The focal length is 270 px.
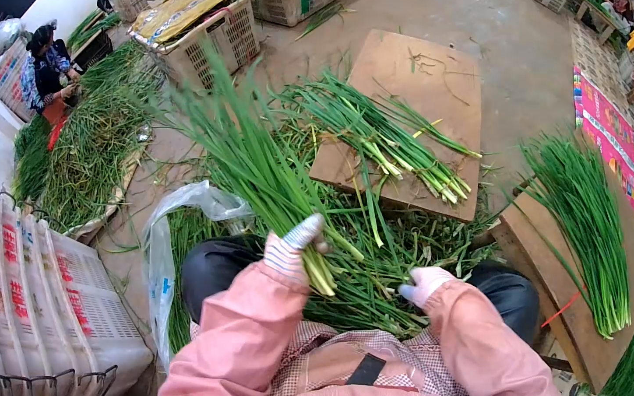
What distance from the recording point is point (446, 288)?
1.141 feet

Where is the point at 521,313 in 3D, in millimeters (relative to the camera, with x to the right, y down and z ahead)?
(344, 197, 330)

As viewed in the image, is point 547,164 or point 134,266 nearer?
point 547,164

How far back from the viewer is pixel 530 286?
0.343 metres

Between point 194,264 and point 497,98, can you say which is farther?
point 497,98

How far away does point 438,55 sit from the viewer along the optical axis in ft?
2.086

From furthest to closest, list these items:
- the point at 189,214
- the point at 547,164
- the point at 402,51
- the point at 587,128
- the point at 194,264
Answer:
the point at 587,128
the point at 189,214
the point at 402,51
the point at 547,164
the point at 194,264

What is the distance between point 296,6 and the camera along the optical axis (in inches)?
44.10

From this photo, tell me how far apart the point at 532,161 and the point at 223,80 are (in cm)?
116.9

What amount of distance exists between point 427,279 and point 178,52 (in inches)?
43.46

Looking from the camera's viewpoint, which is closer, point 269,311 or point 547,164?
point 269,311

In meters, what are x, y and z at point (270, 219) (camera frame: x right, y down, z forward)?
(-0.059, 0.027, 0.336)

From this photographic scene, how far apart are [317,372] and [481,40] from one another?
5.508 ft

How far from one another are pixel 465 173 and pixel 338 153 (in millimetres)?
272

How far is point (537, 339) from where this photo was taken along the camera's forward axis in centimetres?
62.4

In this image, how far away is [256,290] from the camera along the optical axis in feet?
1.008

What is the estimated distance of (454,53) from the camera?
0.652 m

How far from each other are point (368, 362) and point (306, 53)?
4.089 ft

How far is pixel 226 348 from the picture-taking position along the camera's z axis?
283 mm

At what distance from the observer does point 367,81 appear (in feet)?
1.983

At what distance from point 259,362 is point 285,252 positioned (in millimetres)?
144

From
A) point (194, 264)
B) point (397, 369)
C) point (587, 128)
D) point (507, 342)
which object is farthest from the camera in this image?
point (587, 128)

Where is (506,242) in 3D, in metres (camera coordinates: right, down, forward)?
(0.402, 0.094, 0.466)
